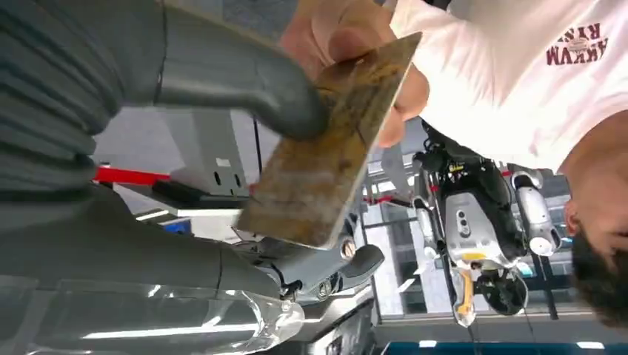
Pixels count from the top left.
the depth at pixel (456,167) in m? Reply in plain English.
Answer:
Its depth is about 1.73 m.
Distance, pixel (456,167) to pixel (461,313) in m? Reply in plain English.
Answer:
They're about 0.75 m apart.
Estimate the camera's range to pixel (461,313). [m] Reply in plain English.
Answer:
That's 1.56 m.
